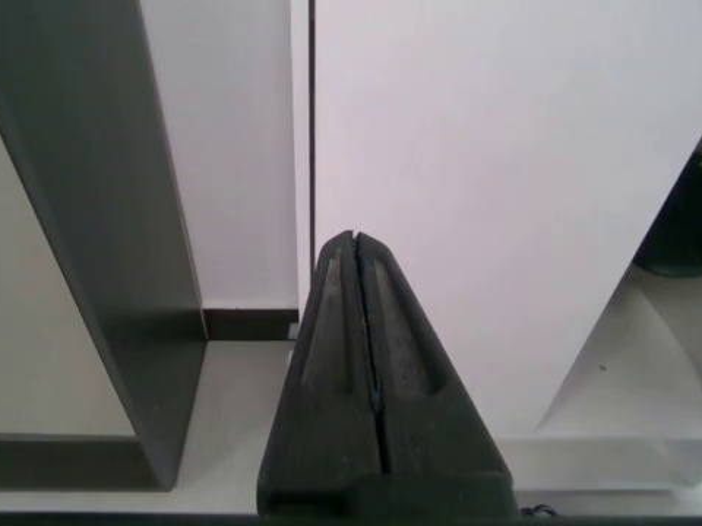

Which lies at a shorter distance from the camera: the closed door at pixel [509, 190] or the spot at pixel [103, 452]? the closed door at pixel [509, 190]
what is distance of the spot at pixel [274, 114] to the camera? 0.515 m
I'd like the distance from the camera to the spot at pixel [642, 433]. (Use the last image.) 0.514 m
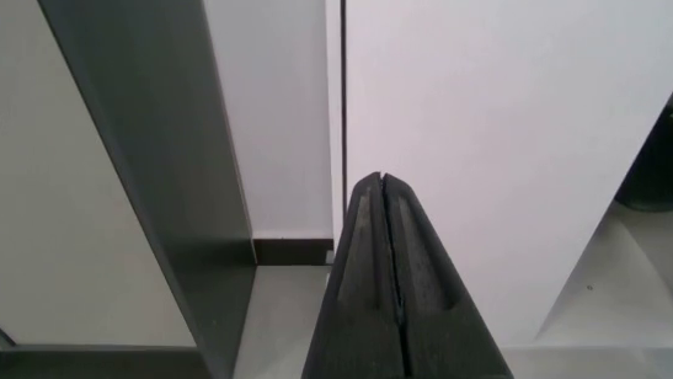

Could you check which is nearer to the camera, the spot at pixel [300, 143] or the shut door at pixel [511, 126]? the shut door at pixel [511, 126]
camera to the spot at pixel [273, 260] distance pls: 0.740 m
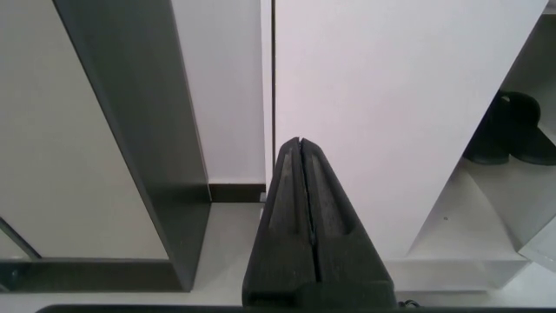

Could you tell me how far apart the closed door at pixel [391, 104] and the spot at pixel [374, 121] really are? 0.023 m
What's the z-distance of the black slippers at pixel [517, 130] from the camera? 0.418 m
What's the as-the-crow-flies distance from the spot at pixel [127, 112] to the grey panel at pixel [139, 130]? 0.034 m
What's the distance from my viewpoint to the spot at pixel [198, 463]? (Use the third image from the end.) 0.594 m
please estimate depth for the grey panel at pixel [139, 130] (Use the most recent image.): 0.353 m
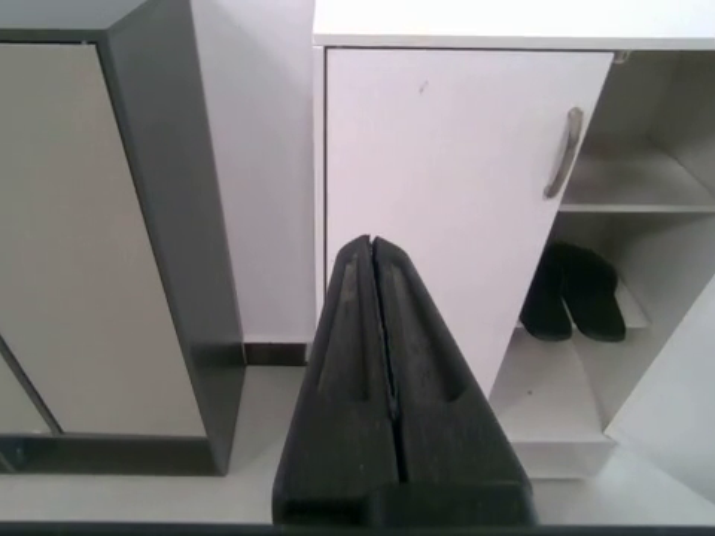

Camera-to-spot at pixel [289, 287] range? 0.863 m
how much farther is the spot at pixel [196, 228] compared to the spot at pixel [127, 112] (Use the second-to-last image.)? 0.291 m
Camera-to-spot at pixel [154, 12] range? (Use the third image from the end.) 0.361 m
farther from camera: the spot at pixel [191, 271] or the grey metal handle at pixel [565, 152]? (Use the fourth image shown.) the spot at pixel [191, 271]
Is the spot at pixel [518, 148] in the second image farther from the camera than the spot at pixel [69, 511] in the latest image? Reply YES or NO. NO
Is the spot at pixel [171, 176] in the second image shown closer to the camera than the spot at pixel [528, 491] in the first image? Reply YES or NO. YES
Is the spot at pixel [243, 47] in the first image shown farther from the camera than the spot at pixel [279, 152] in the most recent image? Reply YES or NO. NO
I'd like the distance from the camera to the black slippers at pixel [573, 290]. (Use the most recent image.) 0.696 m
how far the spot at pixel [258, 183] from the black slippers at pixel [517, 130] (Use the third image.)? 0.501 m
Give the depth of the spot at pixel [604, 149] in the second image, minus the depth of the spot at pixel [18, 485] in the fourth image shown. -0.496 m
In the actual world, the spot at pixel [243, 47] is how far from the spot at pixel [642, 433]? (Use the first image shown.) 0.557 m
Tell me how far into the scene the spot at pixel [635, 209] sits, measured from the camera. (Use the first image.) 0.316 m
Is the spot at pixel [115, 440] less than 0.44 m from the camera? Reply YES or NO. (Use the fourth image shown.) NO
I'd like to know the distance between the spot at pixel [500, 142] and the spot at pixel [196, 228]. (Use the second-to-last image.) 0.555 m
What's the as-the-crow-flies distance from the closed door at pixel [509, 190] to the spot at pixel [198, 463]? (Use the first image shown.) 0.507 m
